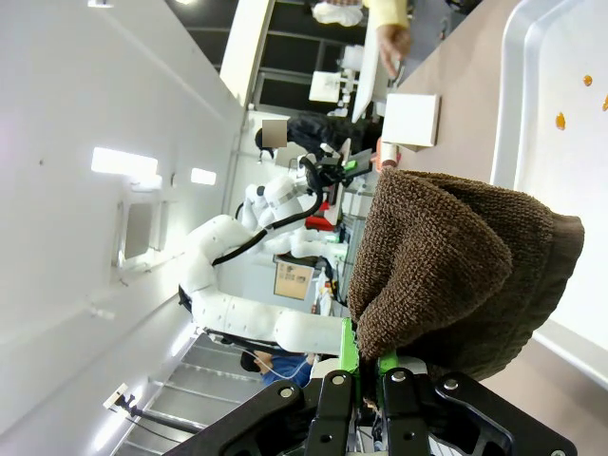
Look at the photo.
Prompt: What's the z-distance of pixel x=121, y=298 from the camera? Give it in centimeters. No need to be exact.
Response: around 279cm

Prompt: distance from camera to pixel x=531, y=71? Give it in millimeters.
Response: around 301mm

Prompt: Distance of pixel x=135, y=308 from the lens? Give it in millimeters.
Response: around 3084mm

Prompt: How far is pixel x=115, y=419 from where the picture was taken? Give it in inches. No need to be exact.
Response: around 106in

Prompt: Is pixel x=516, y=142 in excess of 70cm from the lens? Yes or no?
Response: no

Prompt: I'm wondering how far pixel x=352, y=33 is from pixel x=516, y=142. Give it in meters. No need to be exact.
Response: around 6.21m

